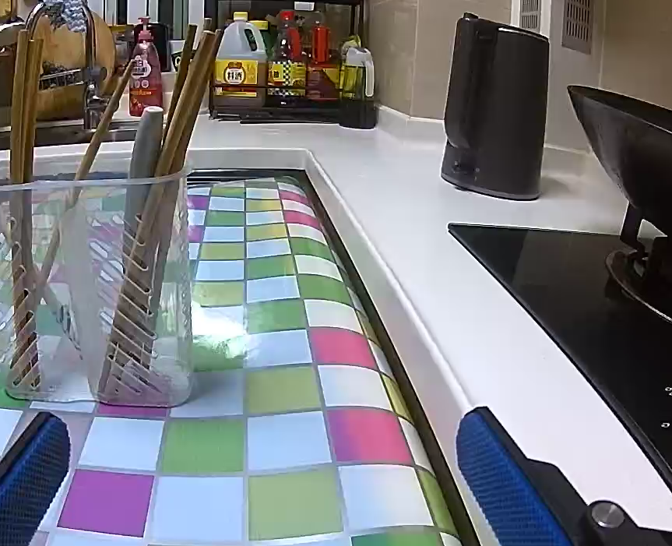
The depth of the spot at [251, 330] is 37.5 centimeters.
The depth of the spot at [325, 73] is 116.4 centimeters.
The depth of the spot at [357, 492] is 23.9 centimeters.
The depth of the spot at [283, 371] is 33.1 centimeters.
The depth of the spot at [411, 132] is 94.4 centimeters.
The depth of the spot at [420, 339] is 30.1 centimeters.
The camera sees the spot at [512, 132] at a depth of 60.7 centimeters.
